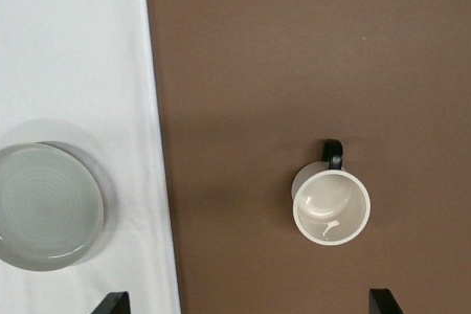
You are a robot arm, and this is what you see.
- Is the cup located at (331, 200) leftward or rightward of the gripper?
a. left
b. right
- b. right
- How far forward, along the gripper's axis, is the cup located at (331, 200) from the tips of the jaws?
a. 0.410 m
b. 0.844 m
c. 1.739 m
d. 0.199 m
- a. 0.410 m
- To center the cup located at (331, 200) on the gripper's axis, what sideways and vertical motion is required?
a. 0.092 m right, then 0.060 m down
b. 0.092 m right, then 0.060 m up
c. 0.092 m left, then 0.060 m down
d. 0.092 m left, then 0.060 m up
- a. 0.092 m right, then 0.060 m down
